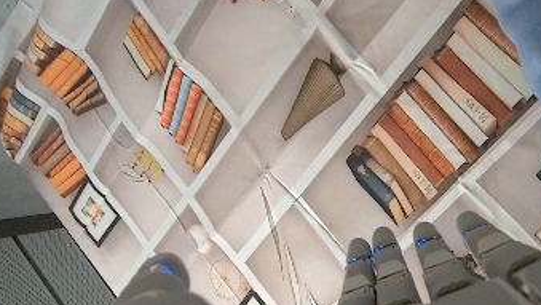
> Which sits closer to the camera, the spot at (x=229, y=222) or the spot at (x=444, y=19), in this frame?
the spot at (x=444, y=19)
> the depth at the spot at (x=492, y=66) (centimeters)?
43.1 cm
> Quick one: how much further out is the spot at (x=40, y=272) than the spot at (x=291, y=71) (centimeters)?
95.5 cm
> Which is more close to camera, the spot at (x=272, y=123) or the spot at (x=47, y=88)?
the spot at (x=272, y=123)
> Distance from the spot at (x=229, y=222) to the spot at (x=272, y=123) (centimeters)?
17.7 cm
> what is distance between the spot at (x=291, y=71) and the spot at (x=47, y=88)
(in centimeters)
56.5 cm
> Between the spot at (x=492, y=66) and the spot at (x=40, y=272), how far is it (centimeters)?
172.5 cm
